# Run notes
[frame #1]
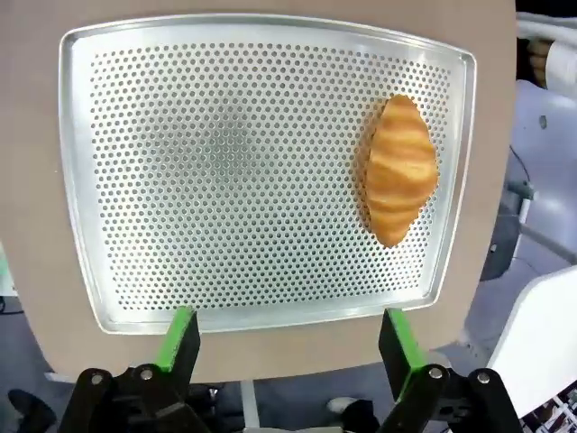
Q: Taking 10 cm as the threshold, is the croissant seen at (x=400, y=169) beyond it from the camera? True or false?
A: True.
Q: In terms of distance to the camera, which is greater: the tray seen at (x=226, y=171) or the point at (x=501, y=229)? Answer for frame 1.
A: The point at (x=501, y=229).
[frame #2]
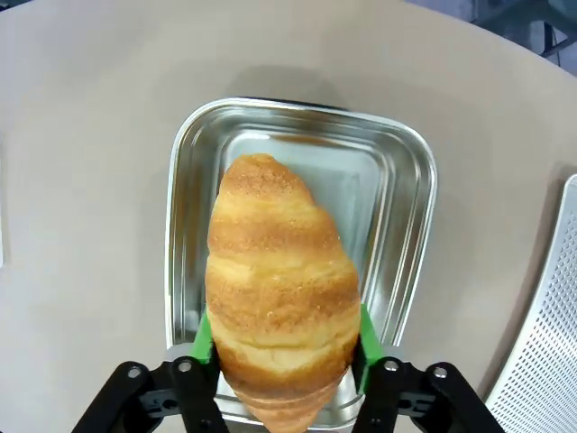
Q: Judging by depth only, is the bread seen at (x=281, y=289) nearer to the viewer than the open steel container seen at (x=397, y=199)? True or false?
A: True.
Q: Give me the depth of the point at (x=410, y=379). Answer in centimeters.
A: Approximately 9.4 cm.
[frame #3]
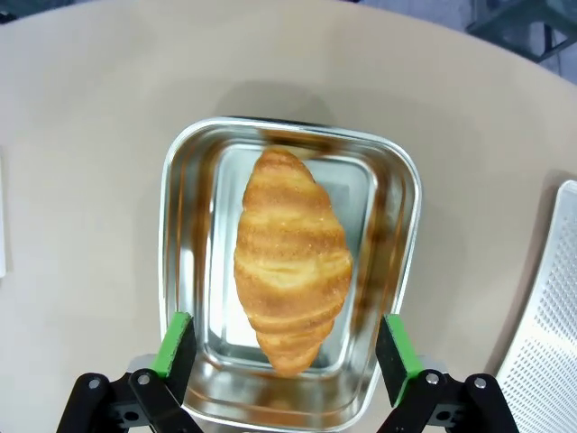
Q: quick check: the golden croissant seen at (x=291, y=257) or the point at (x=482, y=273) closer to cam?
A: The golden croissant seen at (x=291, y=257).
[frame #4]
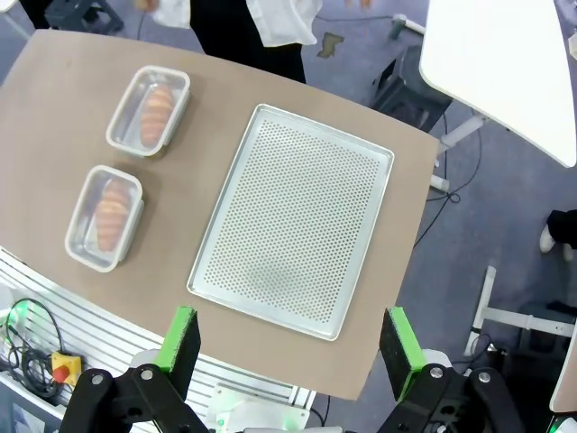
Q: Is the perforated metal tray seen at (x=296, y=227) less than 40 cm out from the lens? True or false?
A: False.
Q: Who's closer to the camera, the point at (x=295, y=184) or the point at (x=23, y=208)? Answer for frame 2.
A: The point at (x=295, y=184).
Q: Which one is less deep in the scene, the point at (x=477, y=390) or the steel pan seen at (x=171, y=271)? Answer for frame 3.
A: The point at (x=477, y=390).
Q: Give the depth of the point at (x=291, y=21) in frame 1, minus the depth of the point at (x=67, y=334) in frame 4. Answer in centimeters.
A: -46.1 cm.
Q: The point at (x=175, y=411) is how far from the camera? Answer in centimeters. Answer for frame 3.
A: Approximately 7.3 cm.
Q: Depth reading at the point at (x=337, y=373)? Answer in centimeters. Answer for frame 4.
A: Approximately 60.8 cm.
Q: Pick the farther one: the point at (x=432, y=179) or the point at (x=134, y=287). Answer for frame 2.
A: The point at (x=134, y=287).
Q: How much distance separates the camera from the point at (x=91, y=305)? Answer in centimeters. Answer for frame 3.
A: Approximately 23.5 cm.
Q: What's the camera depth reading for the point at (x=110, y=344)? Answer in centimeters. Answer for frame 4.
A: Approximately 71.1 cm.
